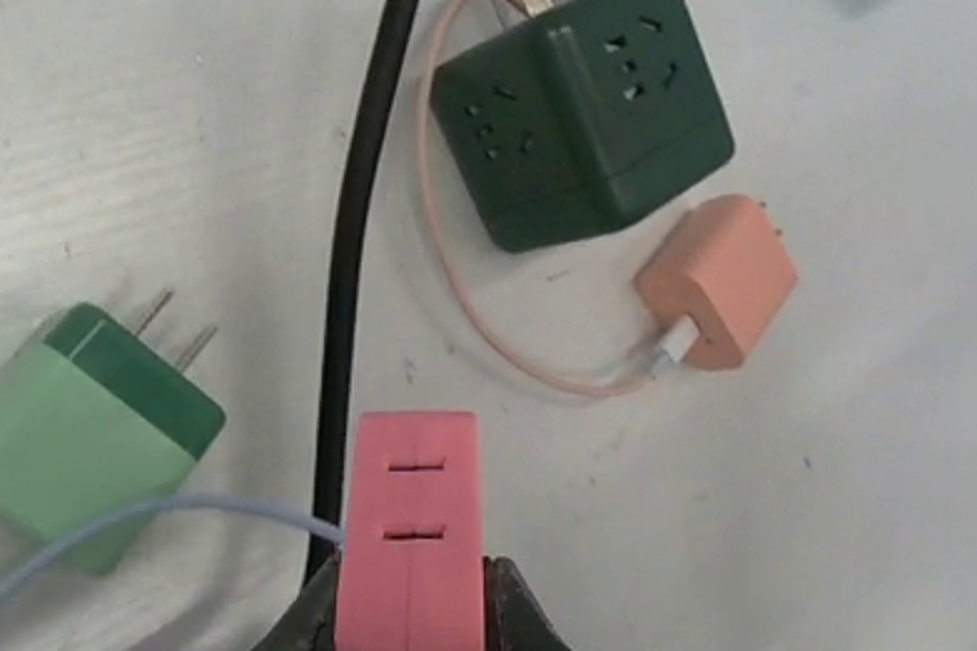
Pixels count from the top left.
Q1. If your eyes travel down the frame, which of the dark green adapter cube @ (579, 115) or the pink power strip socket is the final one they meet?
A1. the pink power strip socket

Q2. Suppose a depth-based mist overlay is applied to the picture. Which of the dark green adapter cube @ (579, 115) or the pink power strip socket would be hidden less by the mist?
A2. the pink power strip socket

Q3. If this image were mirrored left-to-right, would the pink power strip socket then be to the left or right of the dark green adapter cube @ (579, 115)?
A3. right

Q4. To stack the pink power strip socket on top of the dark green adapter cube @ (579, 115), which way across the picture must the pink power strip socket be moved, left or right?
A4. right

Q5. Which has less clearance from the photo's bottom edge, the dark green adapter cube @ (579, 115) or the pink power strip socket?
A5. the pink power strip socket

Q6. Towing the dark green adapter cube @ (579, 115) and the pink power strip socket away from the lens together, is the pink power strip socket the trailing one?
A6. yes

